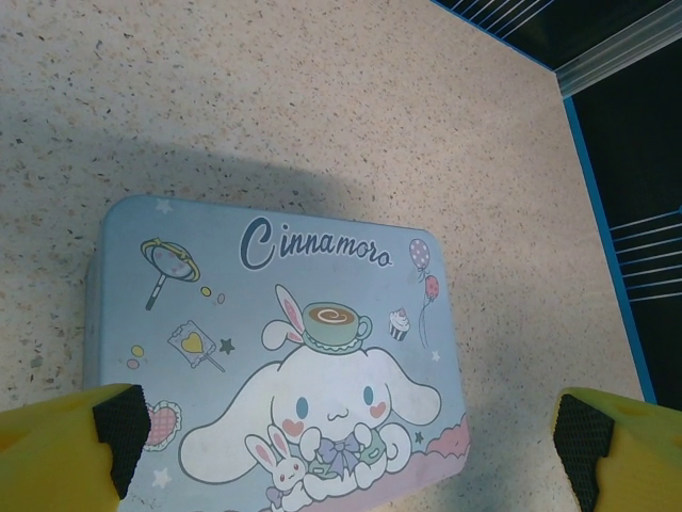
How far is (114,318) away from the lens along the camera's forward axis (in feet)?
0.440

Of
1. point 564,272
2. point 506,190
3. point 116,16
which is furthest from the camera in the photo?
point 564,272

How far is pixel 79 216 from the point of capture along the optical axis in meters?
0.202

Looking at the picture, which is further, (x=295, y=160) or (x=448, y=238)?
(x=448, y=238)

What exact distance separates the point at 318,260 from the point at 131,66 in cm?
16.4

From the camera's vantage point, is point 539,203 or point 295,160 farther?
point 539,203

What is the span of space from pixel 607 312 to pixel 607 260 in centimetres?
9.8

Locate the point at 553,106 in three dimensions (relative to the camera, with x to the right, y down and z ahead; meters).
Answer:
(0.312, -0.218, 0.603)

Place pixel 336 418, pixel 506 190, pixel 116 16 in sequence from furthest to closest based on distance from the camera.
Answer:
1. pixel 506 190
2. pixel 116 16
3. pixel 336 418

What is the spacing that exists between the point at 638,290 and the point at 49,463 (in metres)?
0.726

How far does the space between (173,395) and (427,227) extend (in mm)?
267

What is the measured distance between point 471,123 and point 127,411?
0.444 m

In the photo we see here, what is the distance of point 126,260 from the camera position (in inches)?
5.52

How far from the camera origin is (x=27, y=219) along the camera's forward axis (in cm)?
18.9

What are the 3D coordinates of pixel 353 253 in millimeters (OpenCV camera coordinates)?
(6, -1, 201)

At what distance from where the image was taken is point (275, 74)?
0.300 m

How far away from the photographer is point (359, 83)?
0.354 metres

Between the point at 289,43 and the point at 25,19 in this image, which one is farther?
the point at 289,43

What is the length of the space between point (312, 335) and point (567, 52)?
0.674m

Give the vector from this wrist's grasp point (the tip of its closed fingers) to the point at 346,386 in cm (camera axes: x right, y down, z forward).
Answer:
(0.1, 2.3, 8.8)

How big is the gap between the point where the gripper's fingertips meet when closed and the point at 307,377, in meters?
0.081

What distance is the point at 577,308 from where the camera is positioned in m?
0.489

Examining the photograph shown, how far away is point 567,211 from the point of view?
0.539 meters

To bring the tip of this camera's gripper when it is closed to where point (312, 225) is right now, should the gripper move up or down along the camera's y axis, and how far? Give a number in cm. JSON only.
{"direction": "up", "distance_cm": 4.8}

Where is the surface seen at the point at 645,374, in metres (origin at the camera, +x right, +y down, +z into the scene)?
(0.428, 0.168, 0.577)

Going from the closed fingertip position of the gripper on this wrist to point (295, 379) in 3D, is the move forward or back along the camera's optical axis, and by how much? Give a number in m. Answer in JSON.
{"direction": "forward", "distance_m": 0.075}

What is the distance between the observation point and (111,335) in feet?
0.434
